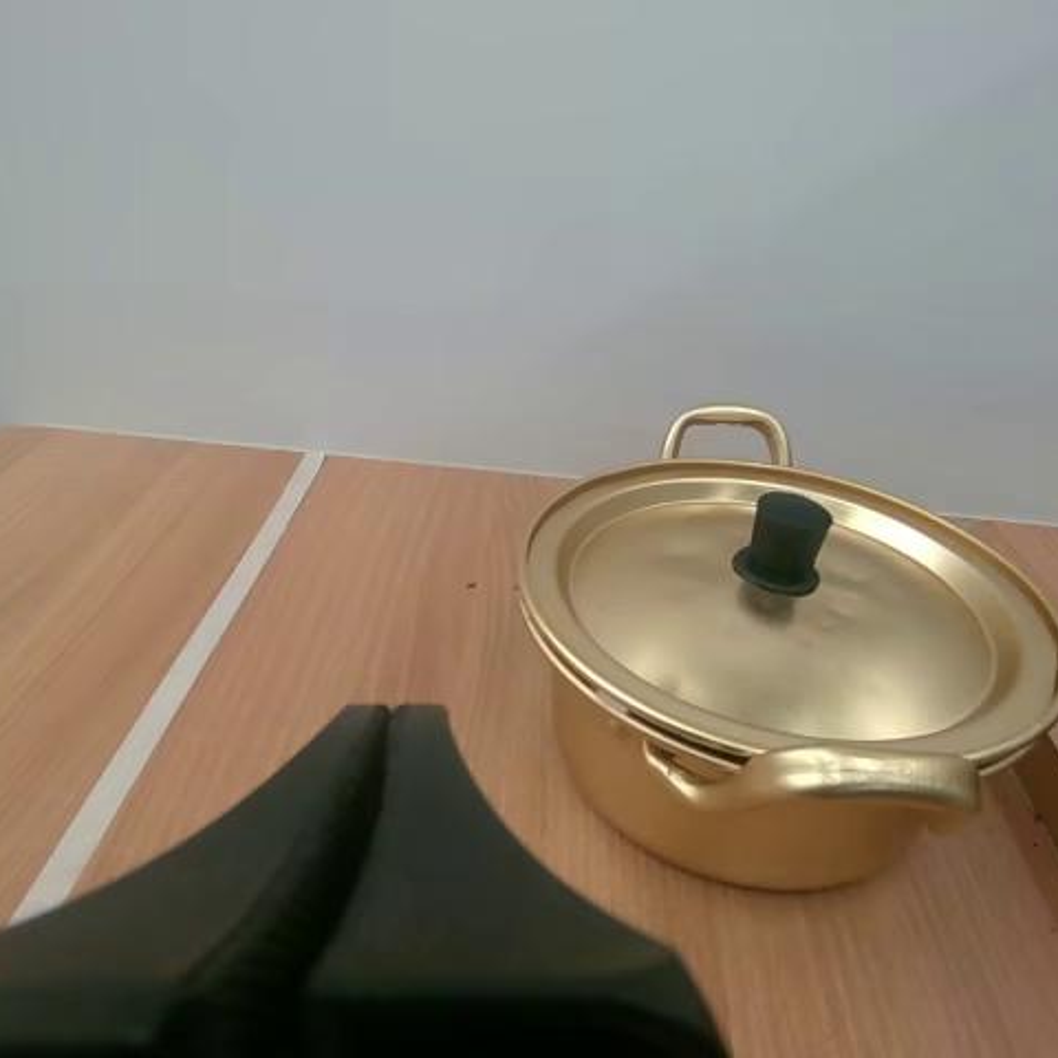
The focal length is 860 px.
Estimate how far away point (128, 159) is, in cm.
43.2
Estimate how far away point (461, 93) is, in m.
0.40
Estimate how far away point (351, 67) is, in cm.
39.8
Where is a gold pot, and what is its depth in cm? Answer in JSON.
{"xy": [794, 677], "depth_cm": 24.1}
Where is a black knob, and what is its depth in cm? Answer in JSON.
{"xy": [790, 523], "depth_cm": 26.1}
